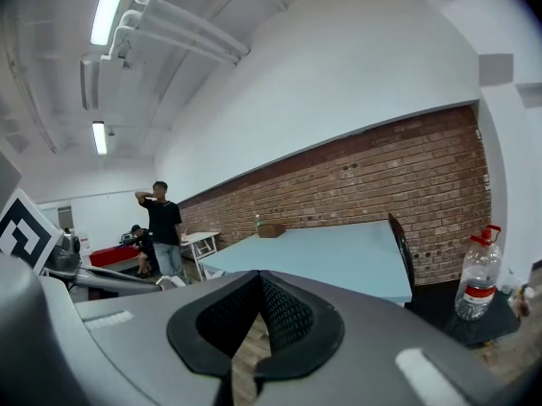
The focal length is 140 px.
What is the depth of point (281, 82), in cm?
102.7
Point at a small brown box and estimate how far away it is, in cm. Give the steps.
Pixel: (267, 229)
Edges: (258, 230), (284, 230)
Apparent span = 284 − 258 = 26 px
Real span ≈ 23.4 cm
Depth = focal length × real span ÷ apparent span = 140 × 23.4 ÷ 26 = 126.0 cm
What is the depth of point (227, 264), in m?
0.83
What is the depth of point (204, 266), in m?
0.93
